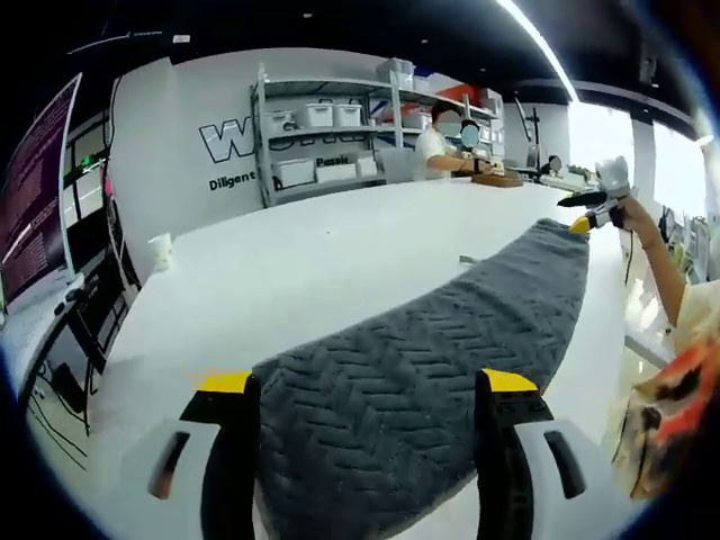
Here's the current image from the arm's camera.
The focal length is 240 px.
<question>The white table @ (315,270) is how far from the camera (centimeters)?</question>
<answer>Approx. 37.7 cm.</answer>
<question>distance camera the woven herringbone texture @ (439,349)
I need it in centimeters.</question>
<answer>Approx. 19.7 cm.</answer>
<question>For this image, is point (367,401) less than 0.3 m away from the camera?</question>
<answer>Yes.</answer>
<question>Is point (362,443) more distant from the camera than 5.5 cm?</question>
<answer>Yes.</answer>
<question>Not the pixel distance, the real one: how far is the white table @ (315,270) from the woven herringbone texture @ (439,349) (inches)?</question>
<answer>Approx. 9.5 in.</answer>
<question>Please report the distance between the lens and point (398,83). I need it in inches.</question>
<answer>Approx. 88.4 in.</answer>
